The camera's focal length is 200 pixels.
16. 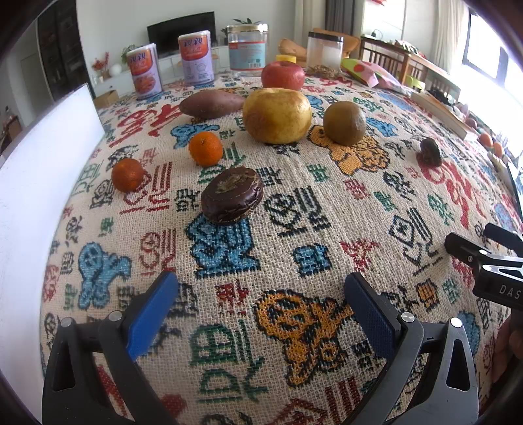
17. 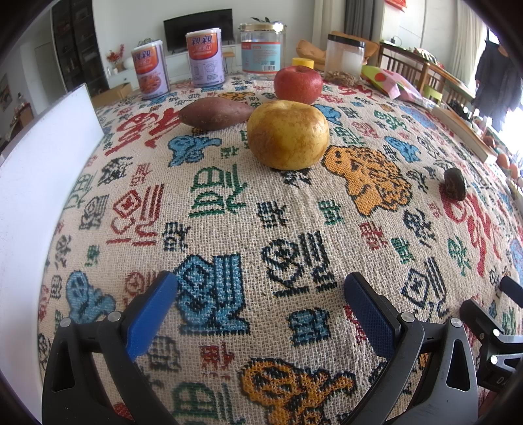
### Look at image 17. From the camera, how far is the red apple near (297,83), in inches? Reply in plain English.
The z-distance from the camera to the red apple near (297,83) is 8 inches.

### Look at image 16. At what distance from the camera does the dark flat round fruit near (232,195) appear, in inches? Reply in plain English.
The image puts the dark flat round fruit near (232,195) at a depth of 5 inches.

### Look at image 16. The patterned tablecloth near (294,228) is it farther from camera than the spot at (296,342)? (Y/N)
Y

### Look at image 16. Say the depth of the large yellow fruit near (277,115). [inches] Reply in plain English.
From the lens, the large yellow fruit near (277,115) is about 6 inches away.

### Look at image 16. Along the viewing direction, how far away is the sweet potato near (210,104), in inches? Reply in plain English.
The sweet potato near (210,104) has a depth from the camera of 8 inches.

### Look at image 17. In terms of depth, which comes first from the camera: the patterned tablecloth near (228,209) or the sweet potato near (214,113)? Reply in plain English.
When the patterned tablecloth near (228,209) and the sweet potato near (214,113) are compared by distance to the camera, the closer is the patterned tablecloth.

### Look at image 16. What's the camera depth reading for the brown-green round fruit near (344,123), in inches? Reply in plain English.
The distance from the camera to the brown-green round fruit near (344,123) is 7 inches.

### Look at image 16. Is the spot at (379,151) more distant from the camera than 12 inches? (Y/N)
N

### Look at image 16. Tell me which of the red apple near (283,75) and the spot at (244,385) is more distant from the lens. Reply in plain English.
Seen from the camera, of the red apple near (283,75) and the spot at (244,385) the further one is the red apple near (283,75).

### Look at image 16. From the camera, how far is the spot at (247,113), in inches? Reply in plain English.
The image puts the spot at (247,113) at a depth of 7 inches.

